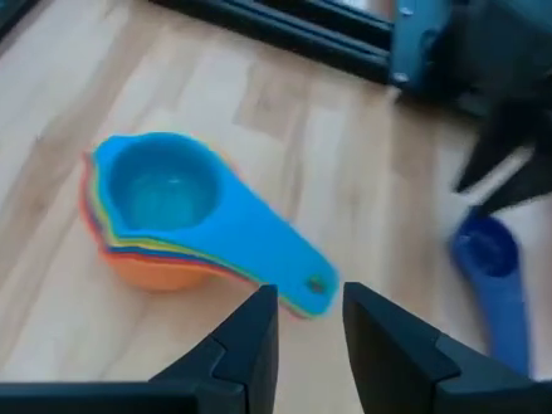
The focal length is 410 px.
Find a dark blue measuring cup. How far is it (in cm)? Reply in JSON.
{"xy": [485, 253], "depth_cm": 30.3}
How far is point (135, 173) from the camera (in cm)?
21.1
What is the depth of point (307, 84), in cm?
37.1
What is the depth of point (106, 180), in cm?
19.3
